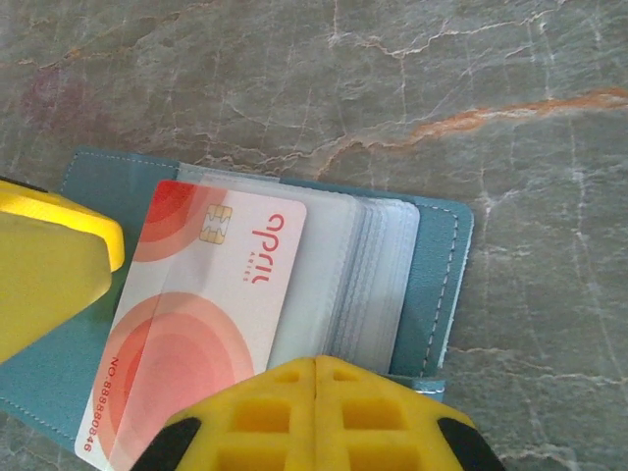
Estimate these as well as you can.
Input: Please tell me the depth of the surface at <414, 388> as seen from the camera. Report lengths in m. No need to be exact.
Output: The range from the camera to the surface at <414, 388> is 0.09 metres.
Input: Of the surface at <217, 416> and the surface at <497, 299>, which lies nearer to the camera?
Output: Comparing how far the surface at <217, 416> and the surface at <497, 299> are from the camera, the nearer is the surface at <217, 416>.
Input: Let me know the depth of the surface at <239, 367>. Report lengths in m. No need to be exact.
Output: The surface at <239, 367> lies at roughly 0.10 metres from the camera.
